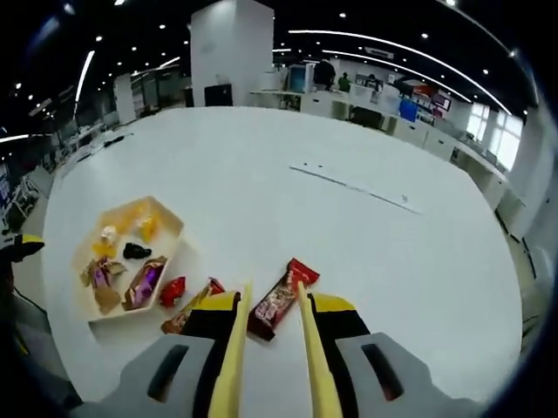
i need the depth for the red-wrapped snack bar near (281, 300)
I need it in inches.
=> Approximately 6.4in.
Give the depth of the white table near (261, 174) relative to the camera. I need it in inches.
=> Approximately 14.3in.
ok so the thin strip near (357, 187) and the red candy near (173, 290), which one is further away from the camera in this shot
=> The thin strip.
